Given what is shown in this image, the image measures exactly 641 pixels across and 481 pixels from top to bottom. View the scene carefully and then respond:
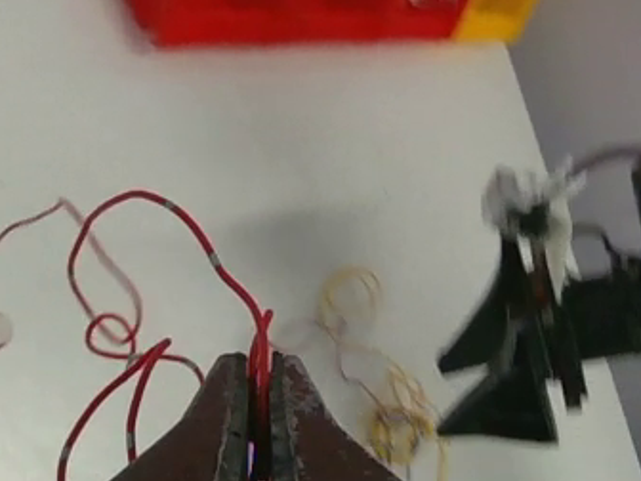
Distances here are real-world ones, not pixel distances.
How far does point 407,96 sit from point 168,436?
0.76m

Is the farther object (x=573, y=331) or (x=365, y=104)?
(x=365, y=104)

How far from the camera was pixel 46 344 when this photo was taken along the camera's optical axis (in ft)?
1.64

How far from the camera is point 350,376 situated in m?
0.68

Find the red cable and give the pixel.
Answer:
[115, 321]

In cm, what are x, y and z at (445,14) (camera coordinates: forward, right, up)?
(81.2, 12.0, 22.0)

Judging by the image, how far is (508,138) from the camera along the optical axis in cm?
95.1

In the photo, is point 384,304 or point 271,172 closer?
point 271,172

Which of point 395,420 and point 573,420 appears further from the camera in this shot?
point 573,420

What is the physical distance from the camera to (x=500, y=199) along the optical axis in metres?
0.51

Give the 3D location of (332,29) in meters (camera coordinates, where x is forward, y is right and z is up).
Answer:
(0.699, 0.009, 0.178)

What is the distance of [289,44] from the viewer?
2.373ft

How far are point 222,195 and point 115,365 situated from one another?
166 mm

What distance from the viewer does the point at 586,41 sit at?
963 millimetres

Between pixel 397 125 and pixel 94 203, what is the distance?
0.35 m

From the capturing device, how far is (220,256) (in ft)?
2.01

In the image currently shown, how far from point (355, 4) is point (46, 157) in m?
0.35

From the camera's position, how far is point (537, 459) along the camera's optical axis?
0.83 m
